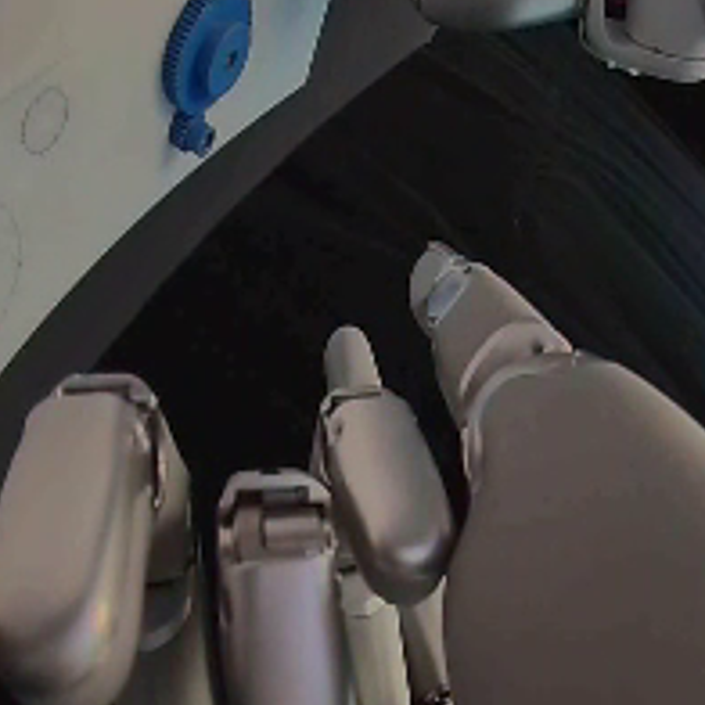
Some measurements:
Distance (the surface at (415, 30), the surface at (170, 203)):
46.0cm
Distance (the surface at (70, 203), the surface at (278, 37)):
17.4cm
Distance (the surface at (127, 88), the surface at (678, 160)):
273.9cm
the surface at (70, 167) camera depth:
20.5cm
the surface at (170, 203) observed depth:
32.4cm
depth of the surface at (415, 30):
63.1cm
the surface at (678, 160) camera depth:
213.3cm
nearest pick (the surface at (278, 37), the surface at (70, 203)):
the surface at (70, 203)
